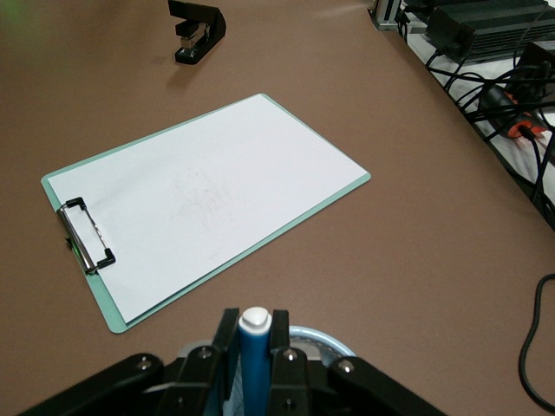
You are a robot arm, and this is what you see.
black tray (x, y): No black tray in this image
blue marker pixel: (x=255, y=360)
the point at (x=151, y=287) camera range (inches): 11
